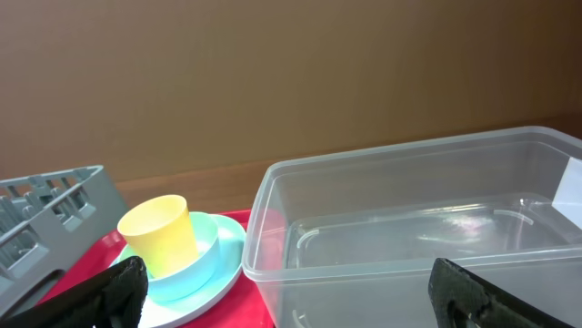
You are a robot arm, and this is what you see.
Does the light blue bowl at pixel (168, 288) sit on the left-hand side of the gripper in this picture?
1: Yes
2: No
1

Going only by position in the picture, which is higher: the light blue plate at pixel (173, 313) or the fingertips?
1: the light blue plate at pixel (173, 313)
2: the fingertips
2

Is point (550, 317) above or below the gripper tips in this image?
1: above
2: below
2

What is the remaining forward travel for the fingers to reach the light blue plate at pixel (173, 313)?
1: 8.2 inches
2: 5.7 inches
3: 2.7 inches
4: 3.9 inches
2

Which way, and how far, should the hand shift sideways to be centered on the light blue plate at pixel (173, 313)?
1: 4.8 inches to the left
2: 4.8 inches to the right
1

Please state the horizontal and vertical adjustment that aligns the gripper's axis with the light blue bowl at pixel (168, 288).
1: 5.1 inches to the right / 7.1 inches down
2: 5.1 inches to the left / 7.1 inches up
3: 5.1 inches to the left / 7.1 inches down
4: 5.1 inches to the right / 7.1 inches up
3

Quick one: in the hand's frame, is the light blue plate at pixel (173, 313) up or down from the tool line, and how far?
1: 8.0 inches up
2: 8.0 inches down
2

